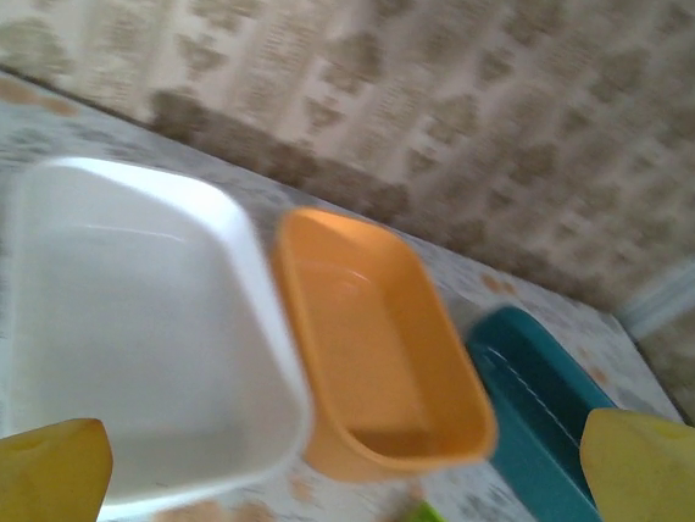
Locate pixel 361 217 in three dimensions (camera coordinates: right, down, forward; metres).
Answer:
(0.018, -0.057, 0.624)

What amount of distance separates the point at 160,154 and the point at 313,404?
0.319 metres

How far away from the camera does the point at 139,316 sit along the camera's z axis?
13.58 inches

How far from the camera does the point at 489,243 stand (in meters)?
0.721

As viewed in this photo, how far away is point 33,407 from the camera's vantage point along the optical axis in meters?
0.267

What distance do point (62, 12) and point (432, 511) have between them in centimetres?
53.2

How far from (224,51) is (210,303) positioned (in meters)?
0.260

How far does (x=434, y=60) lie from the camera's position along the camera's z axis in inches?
20.13

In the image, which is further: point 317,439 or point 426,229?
point 426,229

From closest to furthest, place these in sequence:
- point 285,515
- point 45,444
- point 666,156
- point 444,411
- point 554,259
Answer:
point 45,444
point 285,515
point 444,411
point 666,156
point 554,259

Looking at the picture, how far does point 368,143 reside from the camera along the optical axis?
1.873 feet

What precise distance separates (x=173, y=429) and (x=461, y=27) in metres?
0.459

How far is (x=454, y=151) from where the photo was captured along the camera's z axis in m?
0.596

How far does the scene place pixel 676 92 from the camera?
1.901 feet

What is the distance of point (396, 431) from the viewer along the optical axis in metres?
0.405

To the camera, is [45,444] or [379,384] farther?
[379,384]

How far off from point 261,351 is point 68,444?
0.862 ft

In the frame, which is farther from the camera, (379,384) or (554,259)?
(554,259)

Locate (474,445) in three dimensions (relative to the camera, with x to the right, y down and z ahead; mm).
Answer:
(98, 142, 366)

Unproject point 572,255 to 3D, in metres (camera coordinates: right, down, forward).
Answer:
(0.360, -0.009, 0.766)

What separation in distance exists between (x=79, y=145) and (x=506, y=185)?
0.510 meters

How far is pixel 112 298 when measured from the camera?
0.343 m

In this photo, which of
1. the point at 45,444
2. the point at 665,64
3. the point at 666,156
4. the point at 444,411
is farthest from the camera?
the point at 666,156
